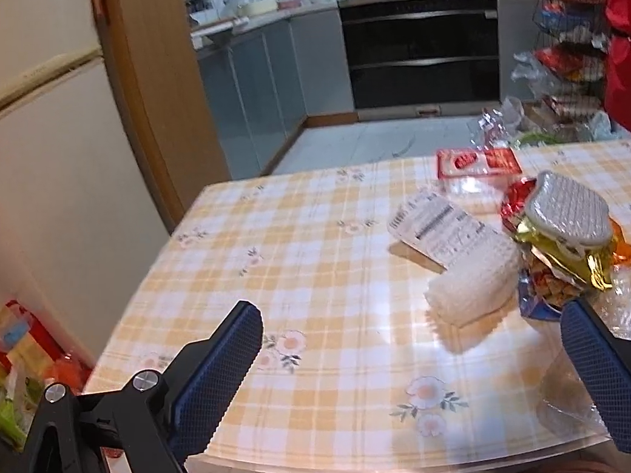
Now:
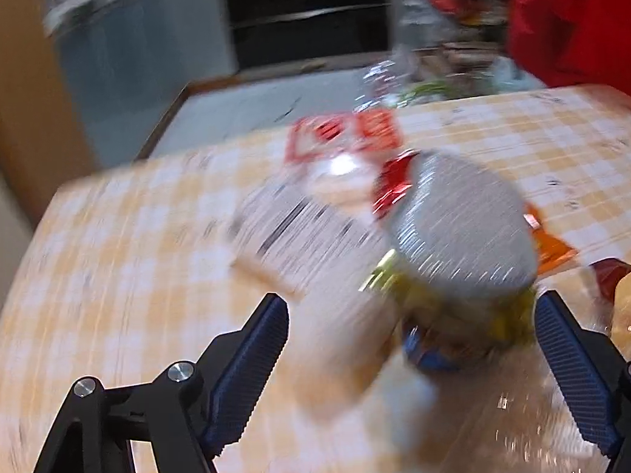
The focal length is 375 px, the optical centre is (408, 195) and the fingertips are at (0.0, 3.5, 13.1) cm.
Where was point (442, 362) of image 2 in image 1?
[547, 314]
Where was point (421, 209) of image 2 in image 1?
[544, 199]
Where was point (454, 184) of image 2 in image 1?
[564, 189]
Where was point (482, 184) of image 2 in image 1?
[583, 191]
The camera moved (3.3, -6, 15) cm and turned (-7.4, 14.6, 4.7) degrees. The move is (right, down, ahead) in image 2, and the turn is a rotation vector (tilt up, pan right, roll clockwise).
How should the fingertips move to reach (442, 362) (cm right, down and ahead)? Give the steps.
Same point in image 1: (547, 314)
Lens distortion: large, but it has little effect on this depth
Without the rotation = (547, 314) rotated by (7.4, -14.6, -4.7) degrees = (450, 250)
Parallax in y = 250 − 362 = -112 px
Pixels from centre = 250 − 195 = 55 px
Depth = (focal length × move down − pixels from centre × move ahead) ÷ parallax = (375 × (-6) − 55 × 15) ÷ (-112) = (-2250 − 825) ÷ (-112) = -3075 ÷ (-112) = 27.5 cm
Right of the camera ≈ 2.7 cm
Down from the camera ≈ 13.3 cm
From the fingertips = (right, down, depth) − fingertips = (2.7, 13.3, 27.5) − (0.0, 3.5, 13.1) = (2.7, 9.8, 14.4) cm
Would closing now pinch that exact spot? no
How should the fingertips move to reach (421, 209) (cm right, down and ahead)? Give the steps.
Same point in image 1: (544, 199)
Lens distortion: small
Without the rotation = (544, 199) rotated by (7.4, -14.6, -4.7) degrees = (442, 144)
Parallax in y = 144 − 209 = -65 px
Pixels from centre = 144 − 195 = -51 px
Depth = (focal length × move down − pixels from centre × move ahead) ÷ parallax = (375 × (-6) − (-51) × 15) ÷ (-65) = (-2250 − (-765)) ÷ (-65) = -1485 ÷ (-65) = 22.8 cm
Right of the camera = (x − centre x) × depth ÷ focal length = (421 − 408) × 22.8 ÷ 375 = 0.8 cm
Down from the camera = (y − centre y) × depth ÷ focal length = (209 − 195) × 22.8 ÷ 375 = 0.9 cm
From the fingertips = (right, down, depth) − fingertips = (0.8, 0.9, 22.8) − (0.0, 3.5, 13.1) = (0.8, -2.6, 9.7) cm
Would closing now pinch that exact spot? no
